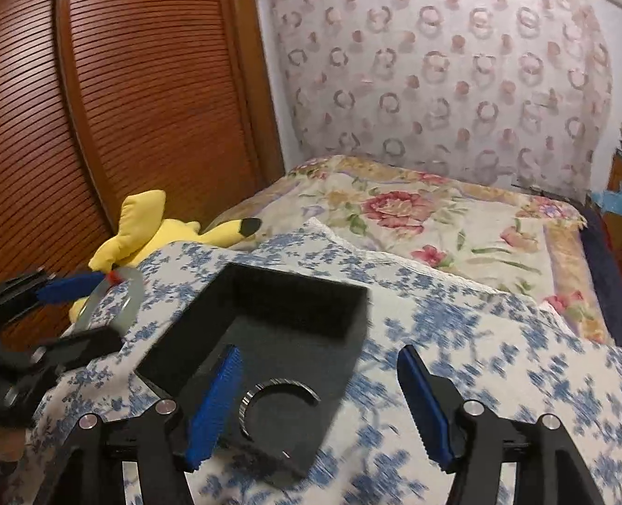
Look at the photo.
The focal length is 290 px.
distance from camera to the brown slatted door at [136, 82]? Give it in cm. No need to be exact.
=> That's 67 centimeters.
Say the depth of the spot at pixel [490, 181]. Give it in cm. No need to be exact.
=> Close to 163 centimeters.
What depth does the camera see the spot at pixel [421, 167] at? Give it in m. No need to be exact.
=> About 1.84 meters.
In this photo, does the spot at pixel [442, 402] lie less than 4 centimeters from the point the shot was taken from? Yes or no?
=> No.
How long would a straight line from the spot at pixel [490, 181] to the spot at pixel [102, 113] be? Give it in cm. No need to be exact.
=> It's about 209 centimeters.
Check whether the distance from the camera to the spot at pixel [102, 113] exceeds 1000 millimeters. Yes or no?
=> No.
